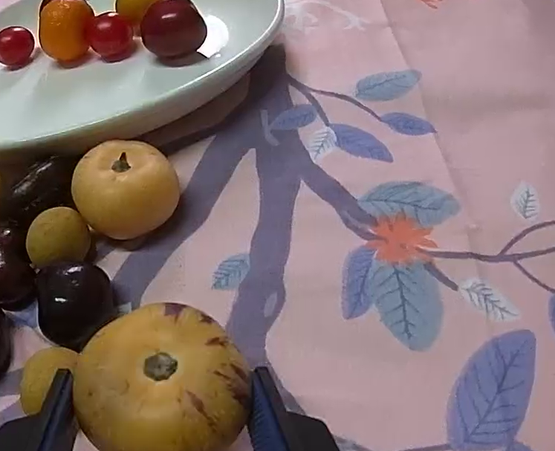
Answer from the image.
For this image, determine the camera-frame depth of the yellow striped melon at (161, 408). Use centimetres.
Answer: Roughly 9.5 centimetres
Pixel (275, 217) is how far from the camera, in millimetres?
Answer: Roughly 190 millimetres
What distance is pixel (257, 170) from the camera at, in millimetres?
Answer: Roughly 209 millimetres
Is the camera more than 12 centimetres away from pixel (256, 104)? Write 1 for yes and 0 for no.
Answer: 1
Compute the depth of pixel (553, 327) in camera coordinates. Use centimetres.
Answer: Roughly 14.6 centimetres
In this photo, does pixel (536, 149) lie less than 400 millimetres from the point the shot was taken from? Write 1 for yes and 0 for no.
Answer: 1
